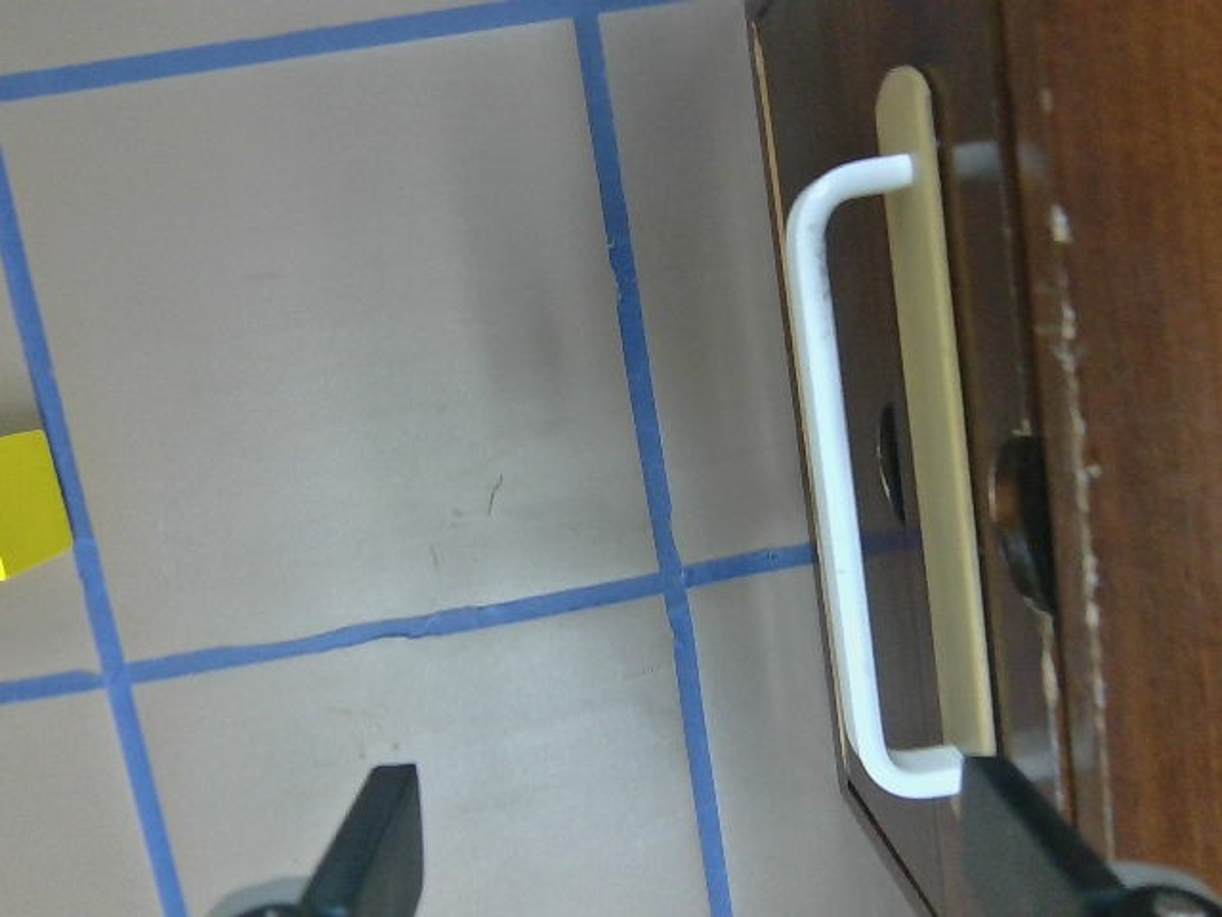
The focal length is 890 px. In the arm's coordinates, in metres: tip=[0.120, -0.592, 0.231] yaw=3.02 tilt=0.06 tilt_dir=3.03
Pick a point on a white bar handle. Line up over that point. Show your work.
White bar handle: pixel (919, 772)
Going straight down, the gripper lands at: (615, 535)
Gap right in the picture ≈ 0.072 m
Gap up in the picture ≈ -0.036 m
Picture right, in the arm's axes = (cos(yaw), sin(yaw)) = (cos(3.02), sin(3.02)) = (-0.993, 0.121)
Picture up, in the arm's axes = (-sin(yaw), cos(yaw)) = (-0.121, -0.993)
Move = gap right × picture right + gap up × picture up = 0.072 × (-0.993, 0.121) + (-0.036) × (-0.121, -0.993) = (-0.067, 0.044) m
New position = tip + move = (0.120, -0.592) + (-0.067, 0.044) = (0.053, -0.548) m
Distance to move = √((-0.067)² + 0.044²) = 0.080 m
Lined up before the move (within 0.02 m)? 0.080 ≥ 0.02, so no
